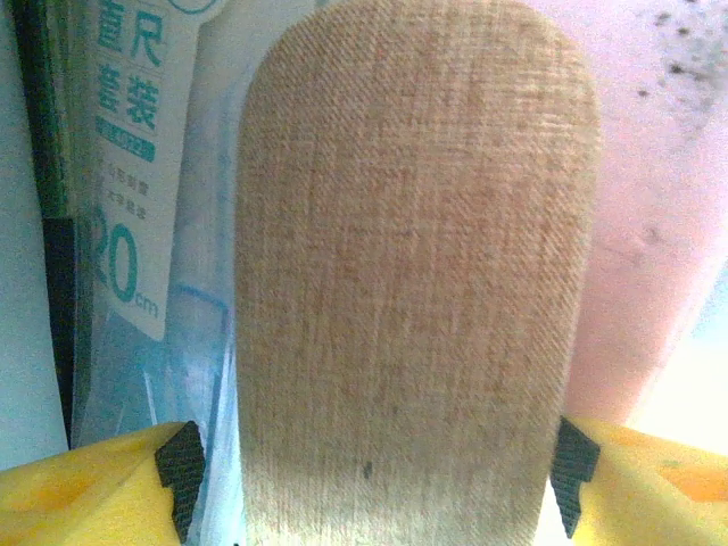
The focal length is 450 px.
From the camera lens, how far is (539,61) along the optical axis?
0.07 meters

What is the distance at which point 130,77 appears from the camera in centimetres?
11.4

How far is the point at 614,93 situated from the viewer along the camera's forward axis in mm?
78

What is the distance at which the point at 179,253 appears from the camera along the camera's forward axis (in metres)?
0.12

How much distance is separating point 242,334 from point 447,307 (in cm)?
3.8

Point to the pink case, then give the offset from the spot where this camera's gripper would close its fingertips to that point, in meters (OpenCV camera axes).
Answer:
[660,171], offset (0.051, -0.053, -0.014)

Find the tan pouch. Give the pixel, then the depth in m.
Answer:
(410, 284), 0.075 m

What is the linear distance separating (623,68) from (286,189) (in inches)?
2.42

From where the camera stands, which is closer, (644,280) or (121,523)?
(121,523)

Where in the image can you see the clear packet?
(137, 171)

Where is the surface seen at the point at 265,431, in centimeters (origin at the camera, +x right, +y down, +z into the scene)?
(-1.9, 3.0, 8.7)

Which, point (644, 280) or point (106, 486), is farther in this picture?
point (644, 280)

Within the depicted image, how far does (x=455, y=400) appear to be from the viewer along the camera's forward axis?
7.8 centimetres

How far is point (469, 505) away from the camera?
8.3 centimetres

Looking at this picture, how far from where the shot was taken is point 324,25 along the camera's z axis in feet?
0.23

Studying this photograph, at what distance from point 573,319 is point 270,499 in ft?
0.22

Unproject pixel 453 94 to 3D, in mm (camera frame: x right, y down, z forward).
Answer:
(14, -28, 69)

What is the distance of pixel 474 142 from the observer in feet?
0.23
